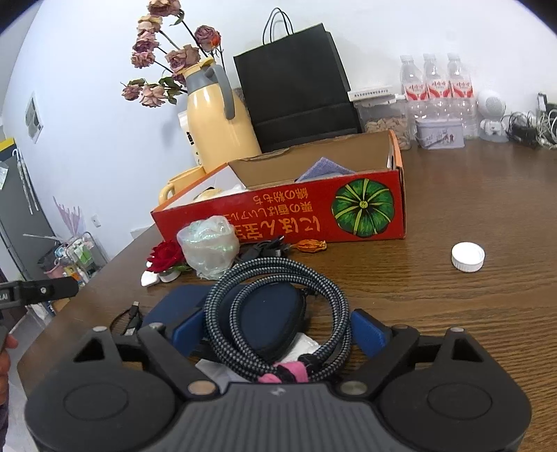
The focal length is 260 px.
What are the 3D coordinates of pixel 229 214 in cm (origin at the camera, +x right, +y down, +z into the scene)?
(-5.6, -4.1, 28.4)

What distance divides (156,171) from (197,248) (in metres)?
0.893

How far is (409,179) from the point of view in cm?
34.8

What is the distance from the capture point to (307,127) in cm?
55.8

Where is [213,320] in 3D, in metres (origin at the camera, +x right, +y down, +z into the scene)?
(-0.034, 0.035, 0.126)

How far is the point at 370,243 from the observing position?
0.241m

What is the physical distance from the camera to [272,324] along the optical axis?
150 millimetres

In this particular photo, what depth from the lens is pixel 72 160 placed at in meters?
1.136

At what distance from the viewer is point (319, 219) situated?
250 mm

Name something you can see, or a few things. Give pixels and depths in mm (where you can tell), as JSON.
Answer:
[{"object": "coiled braided cable", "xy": [278, 313]}, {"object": "white bottle cap", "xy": [468, 256], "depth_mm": 166}, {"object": "red cardboard box", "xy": [313, 211], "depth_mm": 246}]

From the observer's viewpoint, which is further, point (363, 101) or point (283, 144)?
point (283, 144)

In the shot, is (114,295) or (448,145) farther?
(448,145)

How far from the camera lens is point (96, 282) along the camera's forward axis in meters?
0.394

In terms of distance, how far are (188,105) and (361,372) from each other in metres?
0.602

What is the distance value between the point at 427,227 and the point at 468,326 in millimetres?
131

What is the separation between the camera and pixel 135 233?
4.115 feet

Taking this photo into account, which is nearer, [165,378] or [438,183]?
[165,378]

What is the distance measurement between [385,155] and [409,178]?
6.3 cm
